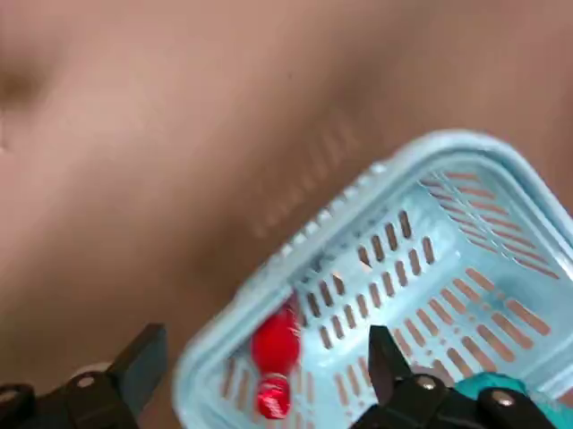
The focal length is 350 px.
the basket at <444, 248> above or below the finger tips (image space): above
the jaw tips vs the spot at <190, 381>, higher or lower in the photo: higher
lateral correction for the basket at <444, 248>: right 19.5 cm
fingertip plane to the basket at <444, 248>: 27.1 cm
